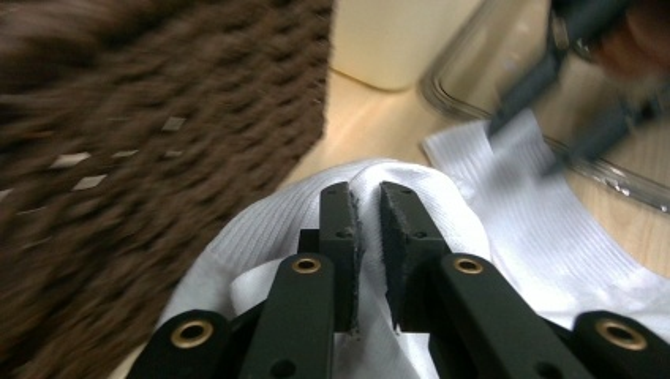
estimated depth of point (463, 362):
61 millimeters
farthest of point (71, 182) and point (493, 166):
point (493, 166)
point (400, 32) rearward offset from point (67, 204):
122 millimeters
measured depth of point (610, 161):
208 millimeters
